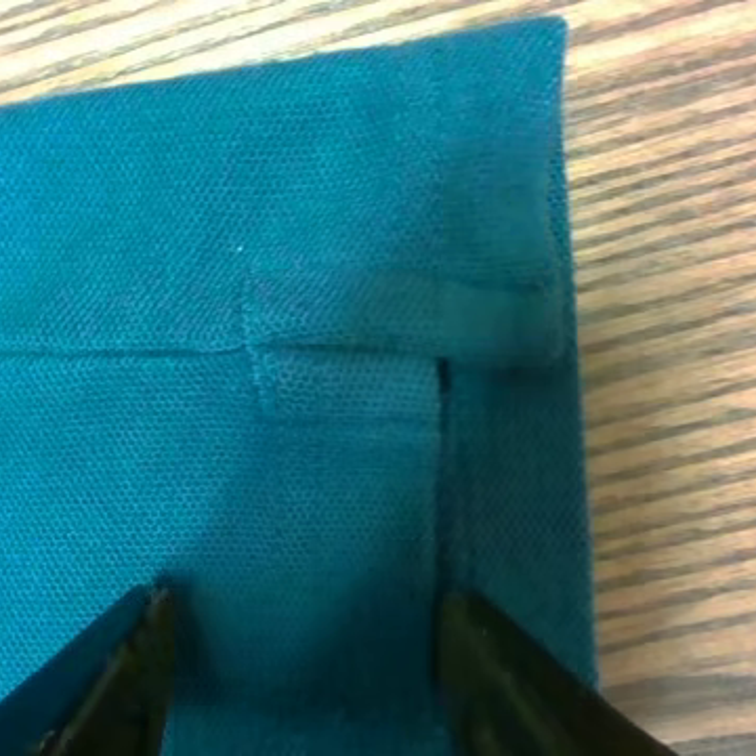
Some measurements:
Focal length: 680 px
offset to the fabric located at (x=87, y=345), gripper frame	3.2 centimetres to the left, 3.3 centimetres up, 2.3 centimetres forward.
